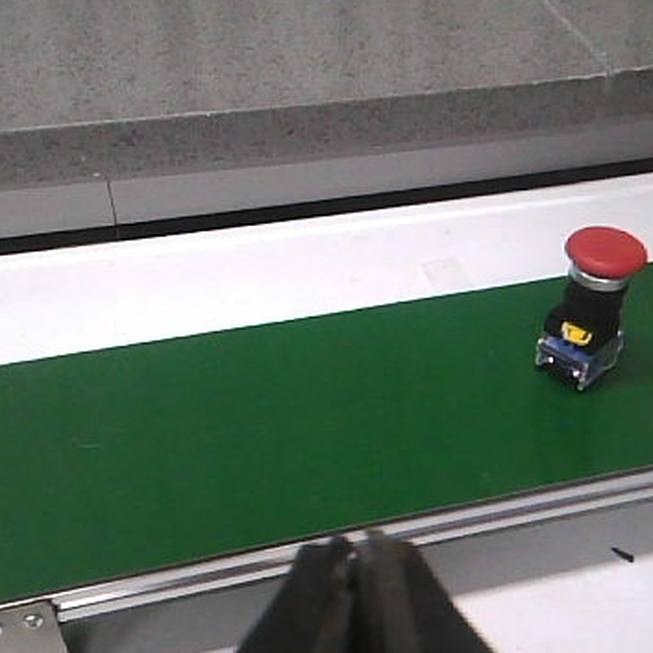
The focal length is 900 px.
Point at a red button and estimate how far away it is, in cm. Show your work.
Position in the image: (602, 250)
Edge pixels: (566, 252), (646, 252)
Size in the image = 646 - 566 = 80 px
Actual size: about 3.6 cm
Distance = focal length * actual size / size in the image = 900 * 3.6 / 80 = 40.5 cm
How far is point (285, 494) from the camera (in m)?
0.412
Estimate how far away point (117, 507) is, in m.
0.406
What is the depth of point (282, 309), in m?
0.619
